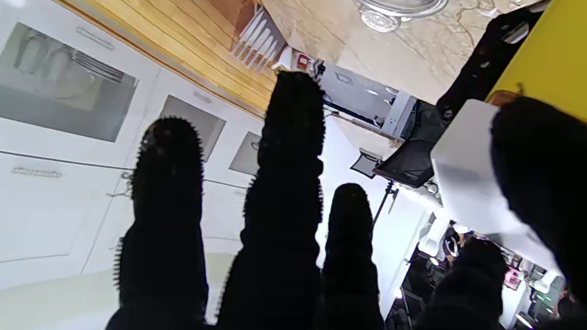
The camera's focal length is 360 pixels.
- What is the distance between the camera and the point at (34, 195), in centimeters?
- 56.8 centimeters
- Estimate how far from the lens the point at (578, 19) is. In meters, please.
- 0.142 meters
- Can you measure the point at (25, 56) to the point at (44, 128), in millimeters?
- 106 millimeters
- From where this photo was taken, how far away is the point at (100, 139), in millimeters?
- 638 millimeters
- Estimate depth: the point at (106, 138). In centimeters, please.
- 64.5 centimeters
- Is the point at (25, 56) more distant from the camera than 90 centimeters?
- No
